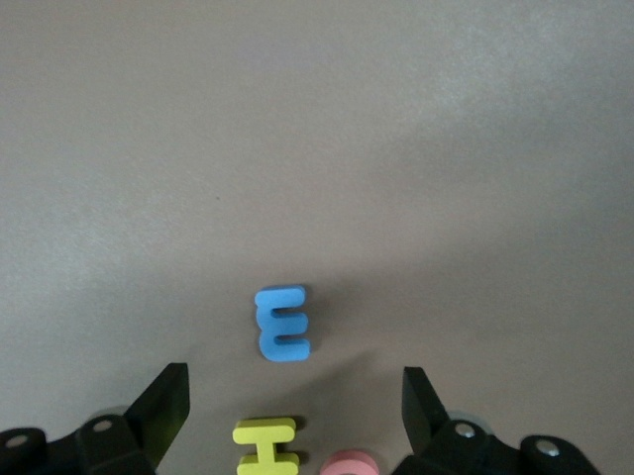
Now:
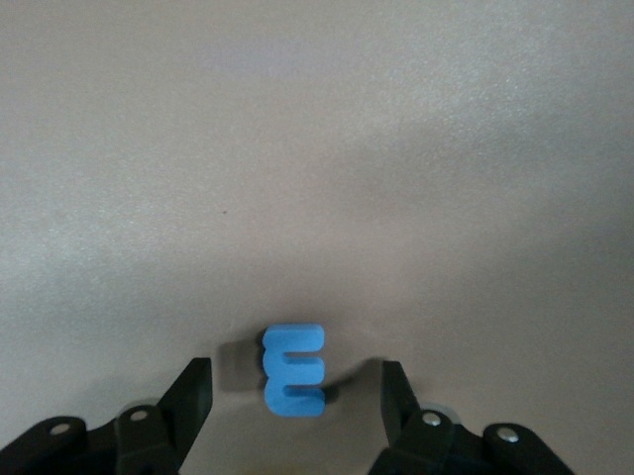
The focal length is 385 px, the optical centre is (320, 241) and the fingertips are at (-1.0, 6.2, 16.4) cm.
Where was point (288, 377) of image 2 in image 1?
[277, 329]
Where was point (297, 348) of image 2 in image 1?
[284, 305]
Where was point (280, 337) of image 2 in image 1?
[270, 297]
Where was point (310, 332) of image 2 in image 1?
[293, 290]
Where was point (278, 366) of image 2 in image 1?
[269, 320]
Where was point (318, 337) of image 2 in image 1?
[300, 295]
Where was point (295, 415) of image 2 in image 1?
[285, 360]
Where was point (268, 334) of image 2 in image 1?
[260, 295]
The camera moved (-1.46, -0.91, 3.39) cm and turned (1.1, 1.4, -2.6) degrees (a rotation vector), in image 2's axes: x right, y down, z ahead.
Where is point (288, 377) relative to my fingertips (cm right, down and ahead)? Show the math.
In image 1: (277, 329)
Lens distortion: small
Corrected for the turn = (277, 329) rotated by (-1.1, -1.4, 2.6) degrees = (263, 335)
Disparity in y = 335 − 377 = -42 px
Pixels from centre = 335 − 241 = 94 px
Depth = (focal length × move down − pixels from centre × move ahead) ÷ disparity = (385 × (-0.91) − 94 × 3.39) ÷ (-42) = (-350.35 − 318.66) ÷ (-42) = -669.01 ÷ (-42) = 15.9 cm
Right of the camera = (x − centre x) × depth ÷ focal length = (288 − 320) × 15.9 ÷ 385 = -1.3 cm
Down from the camera = (y − centre y) × depth ÷ focal length = (377 − 241) × 15.9 ÷ 385 = 5.6 cm
Offset = (right, down, depth) − fingertips = (-1.3, 5.6, 15.9) − (-1.0, 6.2, 16.4) = (-0.3, -0.6, -0.5) cm
If I closed now, would that point be between the fingertips? yes
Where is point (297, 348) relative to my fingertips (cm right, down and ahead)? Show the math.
In image 1: (284, 305)
Lens distortion: small
Corrected for the turn = (284, 305) rotated by (-1.1, -1.4, 2.6) degrees = (271, 311)
Disparity in y = 311 − 348 = -37 px
Pixels from centre = 311 − 241 = 70 px
Depth = (focal length × move down − pixels from centre × move ahead) ÷ disparity = (385 × (-0.91) − 70 × 3.39) ÷ (-37) = (-350.35 − 237.3) ÷ (-37) = -587.65 ÷ (-37) = 15.9 cm
Right of the camera = (x − centre x) × depth ÷ focal length = (297 − 320) × 15.9 ÷ 385 = -0.9 cm
Down from the camera = (y − centre y) × depth ÷ focal length = (348 − 241) × 15.9 ÷ 385 = 4.4 cm
Offset = (right, down, depth) − fingertips = (-0.9, 4.4, 15.9) − (-1.0, 6.2, 16.4) = (0.1, -1.8, -0.5) cm
If I closed now, would that point be between the fingertips? no
